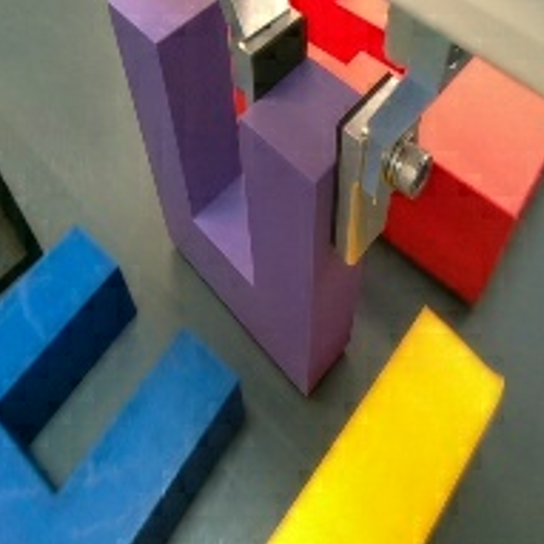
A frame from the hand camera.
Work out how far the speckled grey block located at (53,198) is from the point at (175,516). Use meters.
This image doesn't seem to have a speckled grey block in it.
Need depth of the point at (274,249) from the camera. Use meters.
The z-distance from the camera to the point at (274,249) is 0.16 meters.
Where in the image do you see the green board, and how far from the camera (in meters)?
This image doesn't seem to have a green board in it.
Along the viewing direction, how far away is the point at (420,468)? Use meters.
From the lens, the point at (420,468) is about 0.15 meters away.
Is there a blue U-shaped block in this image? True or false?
true
